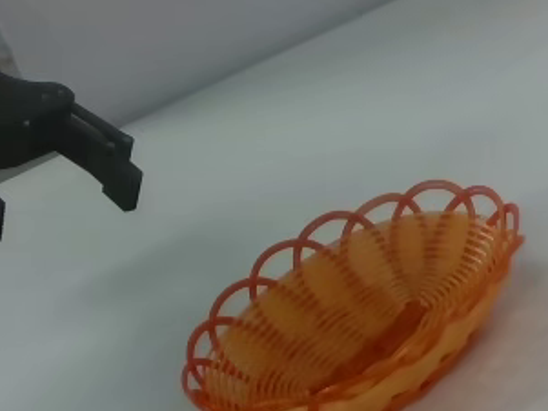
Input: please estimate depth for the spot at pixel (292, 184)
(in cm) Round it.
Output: It's 72 cm away.
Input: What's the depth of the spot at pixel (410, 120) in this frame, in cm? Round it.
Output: Somewhere near 74 cm.
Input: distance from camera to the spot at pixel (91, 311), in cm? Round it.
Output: Its depth is about 66 cm.
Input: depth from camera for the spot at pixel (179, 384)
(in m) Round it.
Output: I'd say 0.55 m.
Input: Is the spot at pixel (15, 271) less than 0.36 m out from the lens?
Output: no
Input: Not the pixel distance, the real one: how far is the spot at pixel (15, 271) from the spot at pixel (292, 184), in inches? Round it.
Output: roughly 8 in
